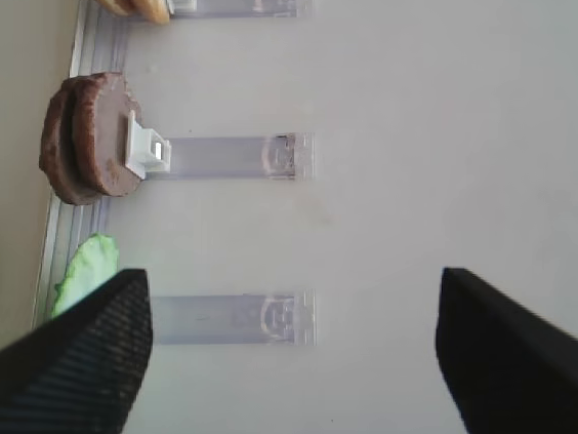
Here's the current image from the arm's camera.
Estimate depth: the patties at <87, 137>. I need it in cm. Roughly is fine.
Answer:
Maybe 32 cm.
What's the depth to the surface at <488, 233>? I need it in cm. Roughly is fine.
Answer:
38 cm or so.
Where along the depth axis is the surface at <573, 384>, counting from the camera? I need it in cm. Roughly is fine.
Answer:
It's roughly 7 cm from the lens.
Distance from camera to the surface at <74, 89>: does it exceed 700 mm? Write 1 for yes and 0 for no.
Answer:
0
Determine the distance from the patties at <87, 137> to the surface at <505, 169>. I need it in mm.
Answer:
It comes to 302 mm.
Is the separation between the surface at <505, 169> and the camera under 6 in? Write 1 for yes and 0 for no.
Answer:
0
